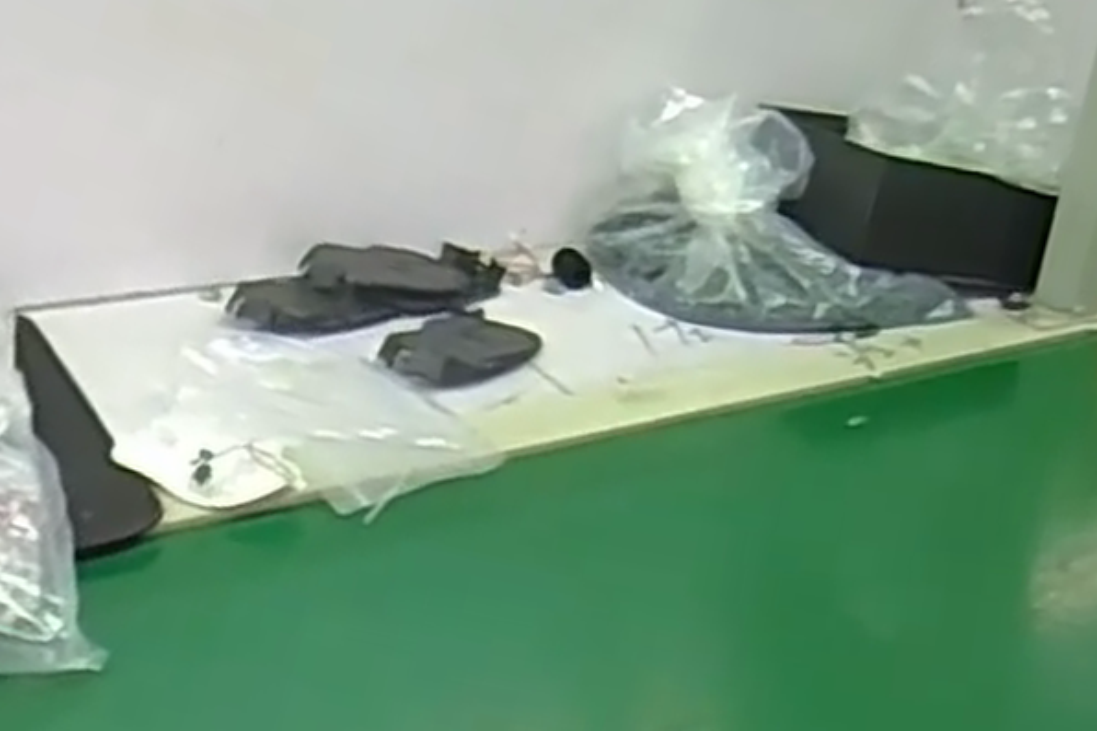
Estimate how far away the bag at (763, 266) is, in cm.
104.5
